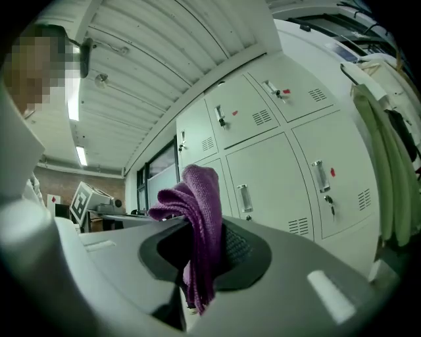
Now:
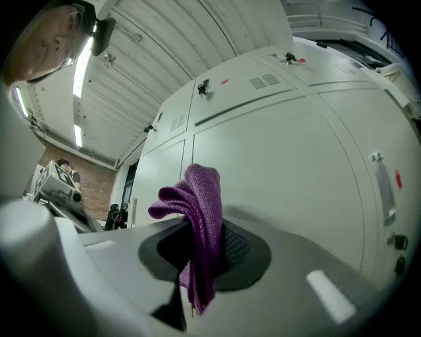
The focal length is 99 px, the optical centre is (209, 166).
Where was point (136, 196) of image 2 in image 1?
hidden
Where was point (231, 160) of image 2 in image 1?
[250, 170]
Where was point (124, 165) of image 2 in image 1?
[132, 172]
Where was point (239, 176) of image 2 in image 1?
[254, 176]
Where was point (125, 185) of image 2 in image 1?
[138, 190]
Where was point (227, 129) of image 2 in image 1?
[245, 153]
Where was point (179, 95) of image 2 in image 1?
[195, 115]
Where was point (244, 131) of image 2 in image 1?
[254, 155]
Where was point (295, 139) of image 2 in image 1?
[276, 159]
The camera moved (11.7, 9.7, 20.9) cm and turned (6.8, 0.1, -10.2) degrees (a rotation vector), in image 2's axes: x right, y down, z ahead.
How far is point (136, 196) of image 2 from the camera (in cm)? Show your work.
In image 1: hidden, so can't triangulate
Depth by eye ≈ 30.3 cm
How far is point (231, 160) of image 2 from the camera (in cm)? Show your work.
In image 1: (250, 170)
Lens distortion: small
Corrected for the turn = (250, 170) rotated by (-6.8, -0.1, 10.2) degrees = (248, 189)
Shift in y = 189 - 160 = 29 px
Pixels from centre = 189 - 166 = 23 px
Depth = (focal length * move down - pixels from centre * move ahead) / shift = (99 * 9.7 - 23 * 20.9) / 29 = (960.3 - 480.7) / 29 = 479.6 / 29 = 16.5 cm
